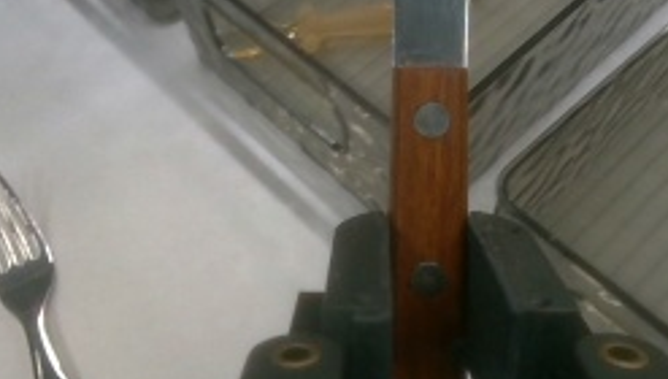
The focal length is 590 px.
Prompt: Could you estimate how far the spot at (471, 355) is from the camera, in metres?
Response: 0.084 m

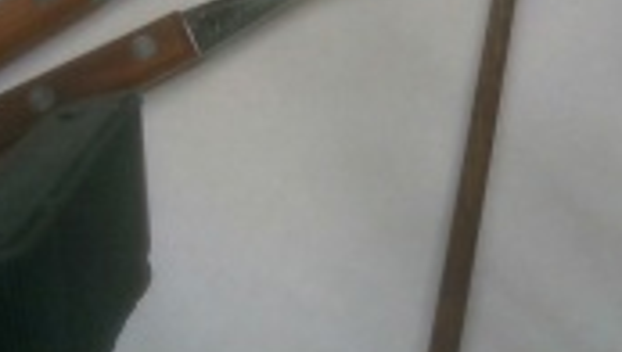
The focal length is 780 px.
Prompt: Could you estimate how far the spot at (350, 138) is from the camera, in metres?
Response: 0.181 m

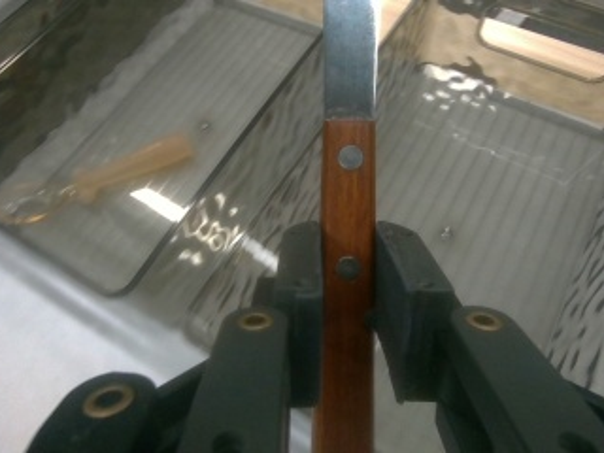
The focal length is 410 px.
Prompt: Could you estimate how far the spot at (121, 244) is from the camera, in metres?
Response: 0.262 m

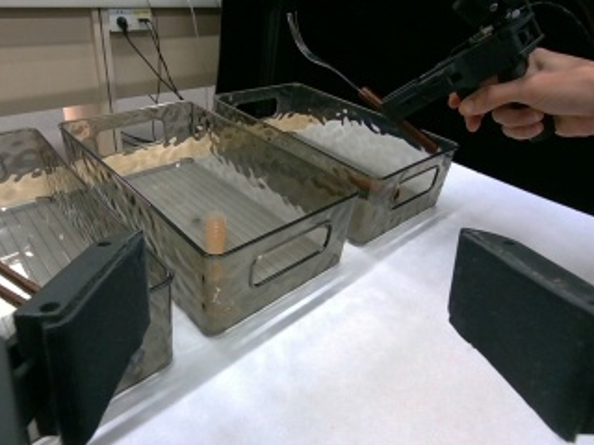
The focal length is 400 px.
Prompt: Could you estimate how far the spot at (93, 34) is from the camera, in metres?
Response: 1.374 m

